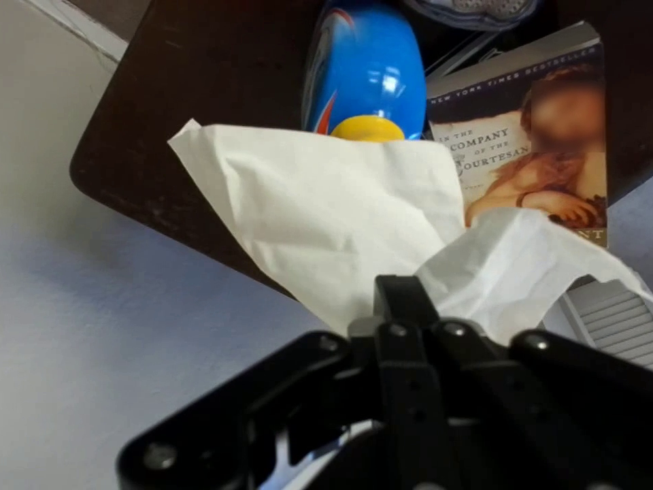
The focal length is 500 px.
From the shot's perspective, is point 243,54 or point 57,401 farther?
point 57,401

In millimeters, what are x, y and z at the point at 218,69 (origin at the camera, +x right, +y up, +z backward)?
(-95, 154, -435)

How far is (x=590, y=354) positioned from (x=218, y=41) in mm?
391

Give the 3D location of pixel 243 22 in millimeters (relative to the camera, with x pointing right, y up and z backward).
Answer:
(-68, 183, -409)

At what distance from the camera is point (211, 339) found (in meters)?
0.835

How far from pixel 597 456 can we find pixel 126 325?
0.753 meters

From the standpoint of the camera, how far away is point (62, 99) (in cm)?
95.9

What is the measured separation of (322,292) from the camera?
182 millimetres

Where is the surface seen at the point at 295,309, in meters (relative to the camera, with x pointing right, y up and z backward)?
(-0.065, -0.136, -1.041)

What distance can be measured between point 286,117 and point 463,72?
6.34 inches

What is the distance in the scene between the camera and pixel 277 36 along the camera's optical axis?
0.417 meters

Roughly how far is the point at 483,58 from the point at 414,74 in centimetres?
11.1

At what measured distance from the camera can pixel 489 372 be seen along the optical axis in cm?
10.3

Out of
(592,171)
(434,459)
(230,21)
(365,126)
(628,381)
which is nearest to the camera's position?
(434,459)

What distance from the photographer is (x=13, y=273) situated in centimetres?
67.3

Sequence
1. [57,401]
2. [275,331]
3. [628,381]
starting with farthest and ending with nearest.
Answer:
[275,331] > [57,401] > [628,381]

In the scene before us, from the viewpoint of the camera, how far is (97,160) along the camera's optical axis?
1.615ft

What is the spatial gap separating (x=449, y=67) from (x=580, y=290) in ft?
5.215

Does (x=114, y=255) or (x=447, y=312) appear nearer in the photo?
(x=447, y=312)

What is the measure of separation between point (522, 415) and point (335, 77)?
0.265m

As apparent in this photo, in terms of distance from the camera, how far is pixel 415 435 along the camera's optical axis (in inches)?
3.26

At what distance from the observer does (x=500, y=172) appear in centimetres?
44.7

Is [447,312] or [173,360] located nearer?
[447,312]
